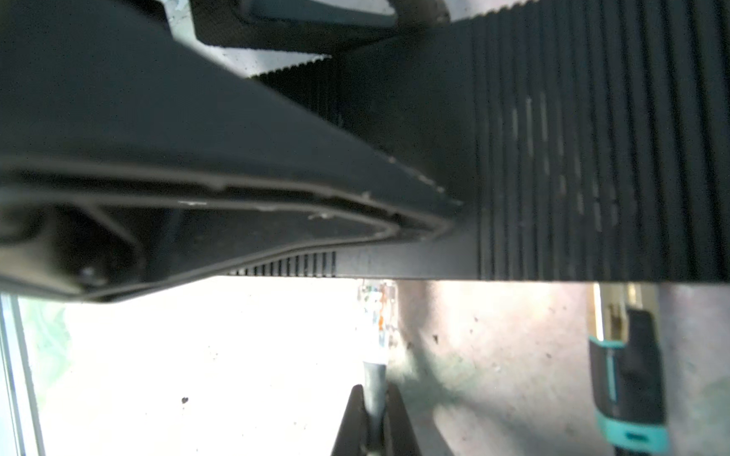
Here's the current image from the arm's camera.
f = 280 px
Q1. what is distance of the spot at (631, 387) to the camera
Measure in metres.
A1. approx. 0.062 m

Q2. Which one is closer to the lens, the spot at (215, 365) or the spot at (92, 387), in this image?
A2. the spot at (215, 365)

Q3. Estimate how far from the lens the spot at (698, 397) is. Measure in metres.
A3. approx. 0.068 m

Q4. Please determine how far apart the spot at (92, 387) and the spot at (701, 419) are. Measure in metres.
A4. approx. 0.253 m

Q5. Distance of the spot at (623, 36) from the lens (metres)?
A5. approx. 0.063 m

Q6. How far does the camera sit from the spot at (701, 419) (metres)?
A6. approx. 0.068 m

